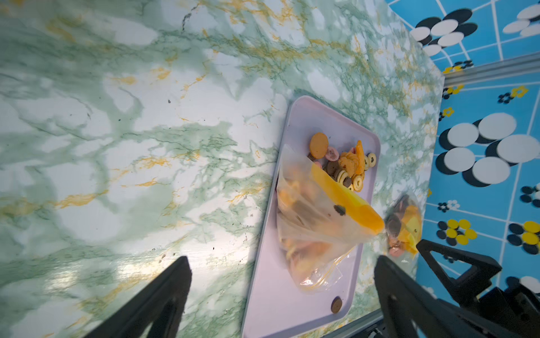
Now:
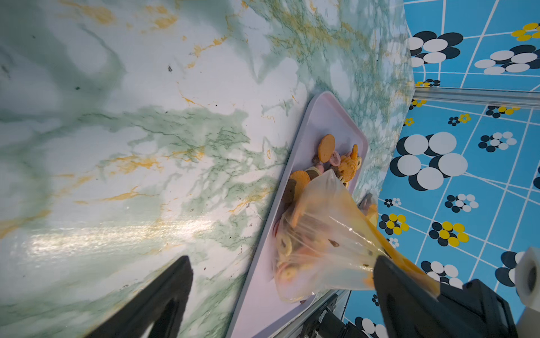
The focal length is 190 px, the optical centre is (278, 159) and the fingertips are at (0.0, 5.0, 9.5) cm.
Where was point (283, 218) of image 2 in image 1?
[277, 208]
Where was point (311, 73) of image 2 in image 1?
[287, 85]
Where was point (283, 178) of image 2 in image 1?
[275, 174]
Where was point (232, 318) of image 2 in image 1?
[246, 303]
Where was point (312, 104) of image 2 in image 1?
[290, 109]
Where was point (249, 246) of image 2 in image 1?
[253, 235]
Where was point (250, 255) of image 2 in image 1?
[256, 244]
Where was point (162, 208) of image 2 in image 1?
[173, 194]
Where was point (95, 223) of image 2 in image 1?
[132, 201]
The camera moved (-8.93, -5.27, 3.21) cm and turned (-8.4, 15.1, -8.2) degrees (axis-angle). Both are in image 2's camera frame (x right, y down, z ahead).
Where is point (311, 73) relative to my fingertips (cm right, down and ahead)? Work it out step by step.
Same point in image 1: (287, 85)
Lens distortion: small
Without the rotation = (287, 85) rotated by (8.4, -15.1, 8.2) degrees = (249, 48)
Parallax in x = 249 - 311 = -62 px
Pixels from centre = 249 - 278 = -29 px
Depth = (focal length * move right - pixels from centre * move ahead) / parallax = (190 * (-8.93) - (-29) * 3.21) / (-62) = (-1696.7 - (-93.09)) / (-62) = -1603.61 / (-62) = 25.9 cm
Right of the camera: about 4.5 cm
Down from the camera: about -10.9 cm
From the fingertips = (right, down, depth) - fingertips = (4.5, -10.9, 25.9) - (0.0, 5.0, 9.5) = (4.5, -15.9, 16.4) cm
Would the fingertips close on that exact spot? no
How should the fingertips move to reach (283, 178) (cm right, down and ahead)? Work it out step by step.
Same point in image 1: (275, 174)
Lens distortion: small
Without the rotation = (275, 174) rotated by (8.4, -15.1, 8.2) degrees = (223, 142)
Parallax in x = 223 - 283 = -60 px
Pixels from centre = 223 - 278 = -55 px
Depth = (focal length * move right - pixels from centre * move ahead) / parallax = (190 * (-8.93) - (-55) * 3.21) / (-60) = (-1696.7 - (-176.55)) / (-60) = -1520.15 / (-60) = 25.3 cm
Right of the camera = (x - centre x) * depth / focal length = (283 - 278) * 25.3 / 190 = 0.7 cm
Down from the camera = (y - centre y) * depth / focal length = (178 - 159) * 25.3 / 190 = 2.5 cm
From the fingertips = (right, down, depth) - fingertips = (0.7, 2.5, 25.3) - (0.0, 5.0, 9.5) = (0.7, -2.5, 15.8) cm
Would the fingertips close on that exact spot? no
